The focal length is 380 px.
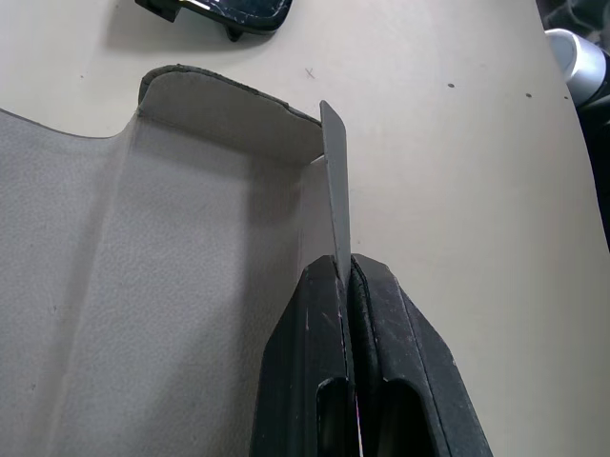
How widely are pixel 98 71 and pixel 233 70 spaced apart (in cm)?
4.3

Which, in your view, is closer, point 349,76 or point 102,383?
point 102,383

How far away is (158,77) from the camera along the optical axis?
12.7 centimetres

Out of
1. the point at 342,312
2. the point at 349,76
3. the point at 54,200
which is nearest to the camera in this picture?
the point at 342,312

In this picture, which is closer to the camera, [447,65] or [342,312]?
[342,312]

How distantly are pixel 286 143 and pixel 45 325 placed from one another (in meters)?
0.091

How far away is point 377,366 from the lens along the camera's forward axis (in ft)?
0.202

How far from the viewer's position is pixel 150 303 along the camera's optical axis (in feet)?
0.313

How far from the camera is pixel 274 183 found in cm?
13.0

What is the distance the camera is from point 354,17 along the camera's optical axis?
159 millimetres

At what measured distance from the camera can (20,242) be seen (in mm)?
93

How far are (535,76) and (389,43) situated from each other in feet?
0.231

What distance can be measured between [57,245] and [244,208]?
2.06 inches

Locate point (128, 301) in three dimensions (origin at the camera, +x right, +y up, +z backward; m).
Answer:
(-0.045, -0.018, -0.094)

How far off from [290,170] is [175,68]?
5.3 cm

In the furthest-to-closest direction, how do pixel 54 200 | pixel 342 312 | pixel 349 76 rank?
pixel 349 76 → pixel 54 200 → pixel 342 312

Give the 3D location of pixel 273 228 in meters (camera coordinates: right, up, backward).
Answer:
(-0.011, 0.001, -0.121)

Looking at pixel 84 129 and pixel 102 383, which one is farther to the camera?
pixel 84 129

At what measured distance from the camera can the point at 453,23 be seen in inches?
6.76

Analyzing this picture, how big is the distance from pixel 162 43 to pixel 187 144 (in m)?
0.037

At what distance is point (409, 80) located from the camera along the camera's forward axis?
152mm

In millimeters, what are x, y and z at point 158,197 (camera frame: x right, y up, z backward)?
(-44, 10, -111)

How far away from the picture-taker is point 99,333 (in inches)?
3.49
